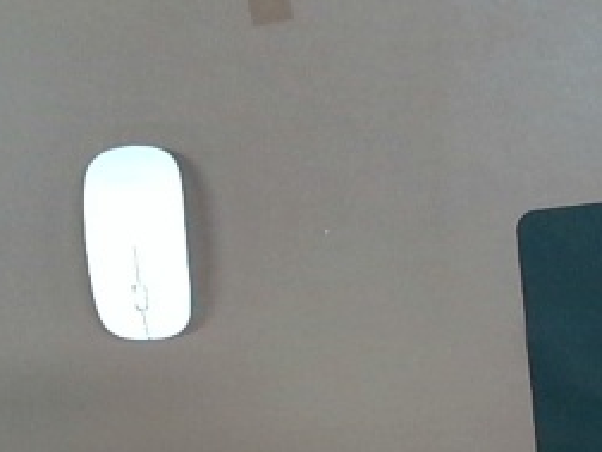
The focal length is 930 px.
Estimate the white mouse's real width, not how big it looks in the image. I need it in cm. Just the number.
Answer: 5.8
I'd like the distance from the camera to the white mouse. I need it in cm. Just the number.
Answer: 53.5
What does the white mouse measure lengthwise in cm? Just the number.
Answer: 11.3
